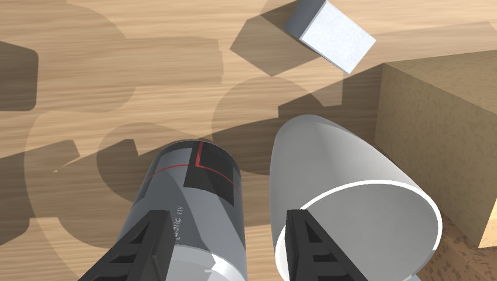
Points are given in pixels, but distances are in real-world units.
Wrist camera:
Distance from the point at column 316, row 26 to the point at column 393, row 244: 0.125 m
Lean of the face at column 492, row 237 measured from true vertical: 90°
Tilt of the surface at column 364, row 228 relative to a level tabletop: 84°
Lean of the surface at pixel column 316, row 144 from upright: 6°
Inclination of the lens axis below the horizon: 63°
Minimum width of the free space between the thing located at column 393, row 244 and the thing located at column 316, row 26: 0.032 m
